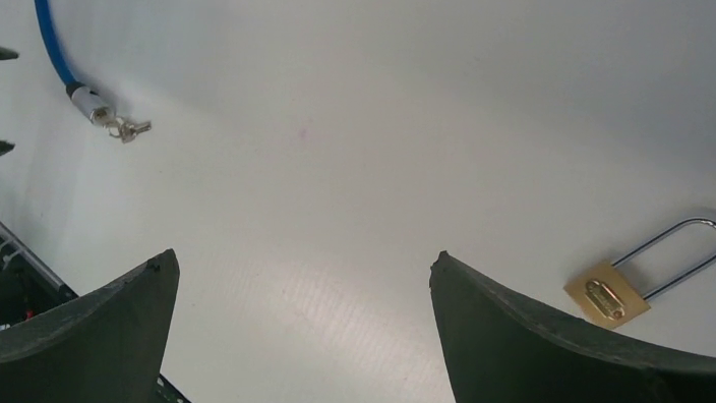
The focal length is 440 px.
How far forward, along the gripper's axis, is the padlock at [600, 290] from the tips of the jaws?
Roughly 3.1 cm.

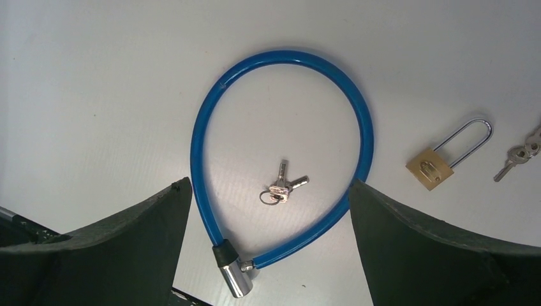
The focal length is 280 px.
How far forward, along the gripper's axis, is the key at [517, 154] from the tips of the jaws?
Roughly 6.5 cm.

